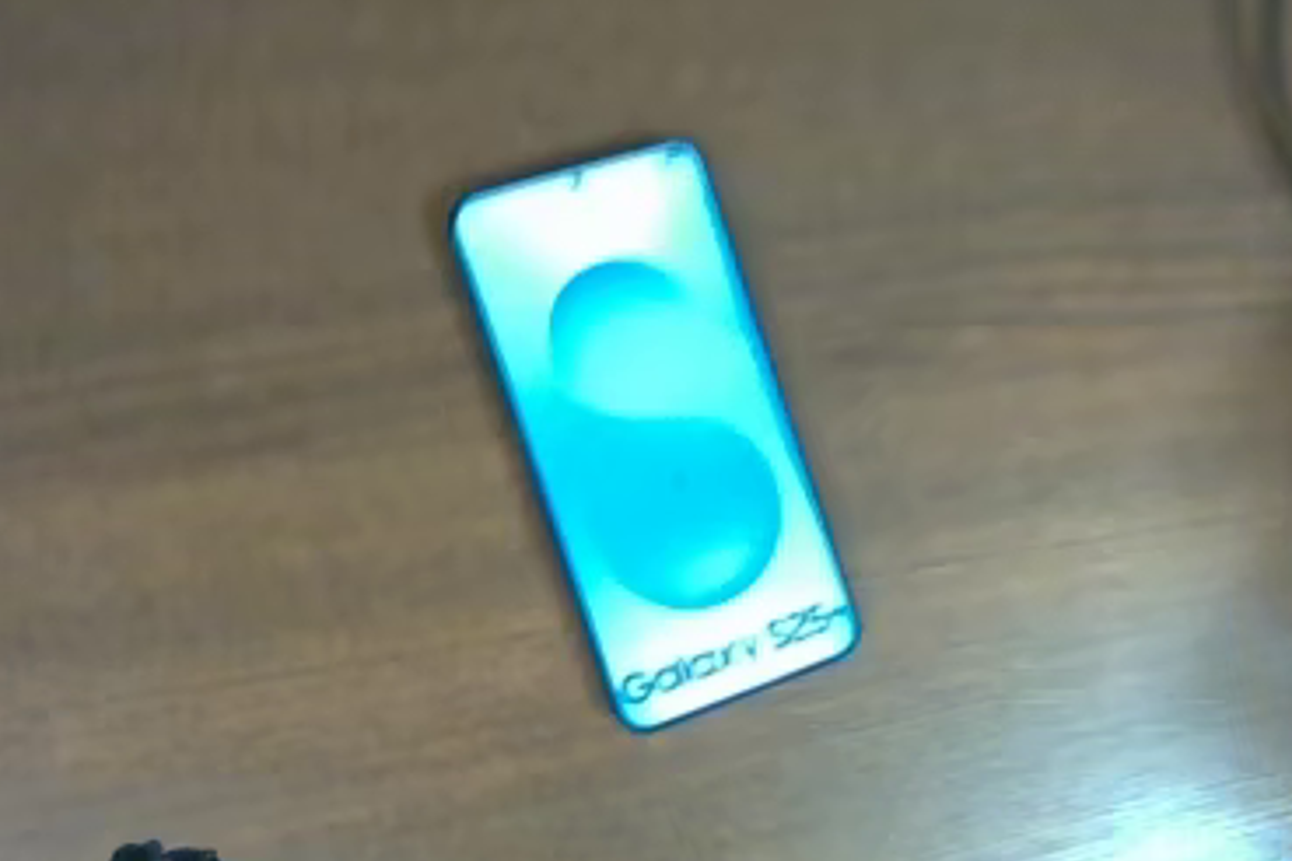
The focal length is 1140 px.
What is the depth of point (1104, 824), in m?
0.362
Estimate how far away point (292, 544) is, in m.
0.305
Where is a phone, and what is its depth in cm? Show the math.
Position in the image: (593, 243)
Endpoints: (568, 169), (742, 690)
Span in the image = sqrt((742 - 568)^2 + (690 - 169)^2) = 549 px
True span ≈ 15.6 cm
Depth = focal length * true span / span in the image = 1140 * 15.6 / 549 = 32.4 cm
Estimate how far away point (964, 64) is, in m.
0.364
